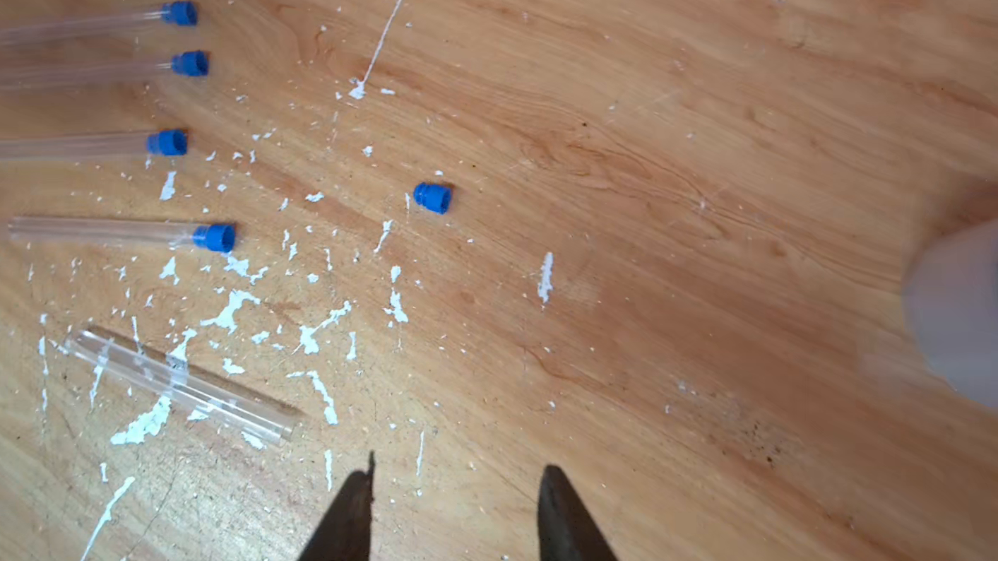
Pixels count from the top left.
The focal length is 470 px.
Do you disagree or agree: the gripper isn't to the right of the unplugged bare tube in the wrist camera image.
disagree
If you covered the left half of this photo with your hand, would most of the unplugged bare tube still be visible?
no
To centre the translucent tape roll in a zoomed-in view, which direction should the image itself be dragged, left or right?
left
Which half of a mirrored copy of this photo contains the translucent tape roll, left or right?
left
